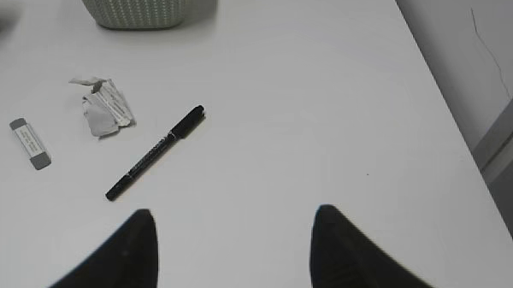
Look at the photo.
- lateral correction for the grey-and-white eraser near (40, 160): left
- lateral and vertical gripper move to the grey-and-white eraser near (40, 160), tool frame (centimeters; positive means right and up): -18.3, -10.1
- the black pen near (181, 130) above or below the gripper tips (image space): above
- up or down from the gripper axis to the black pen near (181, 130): down
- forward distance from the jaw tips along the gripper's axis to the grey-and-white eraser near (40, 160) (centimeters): 27.1
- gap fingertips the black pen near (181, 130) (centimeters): 31.6
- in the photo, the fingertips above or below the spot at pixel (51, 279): above
